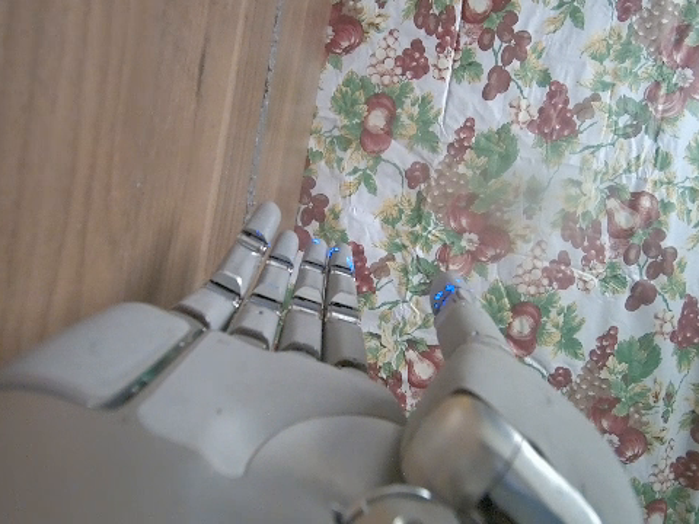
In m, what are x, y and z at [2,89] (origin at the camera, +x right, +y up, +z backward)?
(-0.097, 0.044, -0.092)

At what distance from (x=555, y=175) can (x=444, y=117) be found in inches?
8.21

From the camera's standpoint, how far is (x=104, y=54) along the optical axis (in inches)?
4.85

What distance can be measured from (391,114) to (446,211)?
181 mm

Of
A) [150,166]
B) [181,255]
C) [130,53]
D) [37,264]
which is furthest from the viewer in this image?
[181,255]

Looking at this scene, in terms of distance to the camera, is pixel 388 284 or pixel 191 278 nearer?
pixel 191 278

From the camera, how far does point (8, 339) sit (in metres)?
0.103

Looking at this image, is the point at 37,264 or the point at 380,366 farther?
the point at 380,366

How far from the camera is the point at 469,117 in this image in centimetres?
56.2

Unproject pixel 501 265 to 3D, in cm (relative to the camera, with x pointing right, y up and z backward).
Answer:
(26.4, -0.7, -56.8)

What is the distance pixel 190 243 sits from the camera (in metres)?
0.211

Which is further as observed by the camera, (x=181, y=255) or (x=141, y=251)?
(x=181, y=255)

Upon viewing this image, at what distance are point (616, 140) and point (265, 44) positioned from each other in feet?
1.923

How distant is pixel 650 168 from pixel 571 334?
287 mm

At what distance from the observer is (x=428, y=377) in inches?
22.60

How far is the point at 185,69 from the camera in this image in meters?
0.176

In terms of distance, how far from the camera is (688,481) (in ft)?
1.900

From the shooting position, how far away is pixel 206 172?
216 millimetres

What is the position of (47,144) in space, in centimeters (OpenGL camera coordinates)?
(-9.9, 3.5, -10.7)

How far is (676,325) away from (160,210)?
78.8 cm

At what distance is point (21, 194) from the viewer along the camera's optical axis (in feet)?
0.330

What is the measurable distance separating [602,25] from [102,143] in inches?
28.91

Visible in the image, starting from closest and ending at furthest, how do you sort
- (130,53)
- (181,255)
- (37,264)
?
(37,264) → (130,53) → (181,255)
